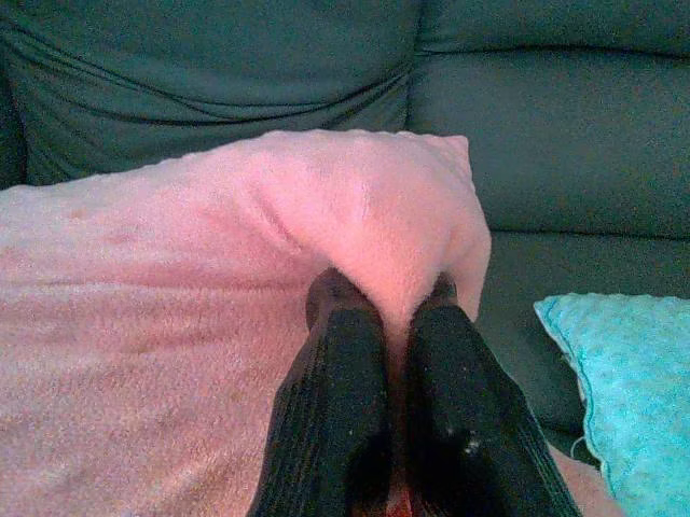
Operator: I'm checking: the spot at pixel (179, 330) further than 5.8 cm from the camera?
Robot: Yes
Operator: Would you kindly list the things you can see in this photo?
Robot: I can see a pink blanket-like fabric, a dark sofa, a turquoise textured cushion or cloth, and the black fingers of a gripper.
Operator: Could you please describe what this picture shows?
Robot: A black gripper is pinching and lifting part of a soft pink fabric that is spread over a dark cushioned seat.
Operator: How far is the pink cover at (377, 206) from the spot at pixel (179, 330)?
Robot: Approximately 6.0 cm.
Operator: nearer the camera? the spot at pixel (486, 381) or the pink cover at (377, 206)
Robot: The spot at pixel (486, 381) is closer.
